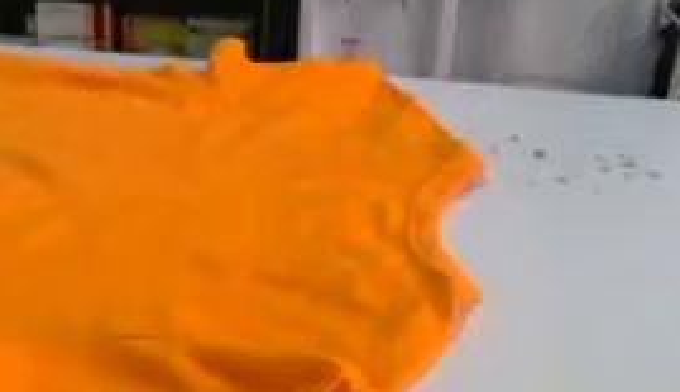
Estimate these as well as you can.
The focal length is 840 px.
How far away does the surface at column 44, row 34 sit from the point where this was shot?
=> 1.93 meters
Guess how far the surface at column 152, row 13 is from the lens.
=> 1.98 meters
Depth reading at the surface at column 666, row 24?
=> 1.86 meters
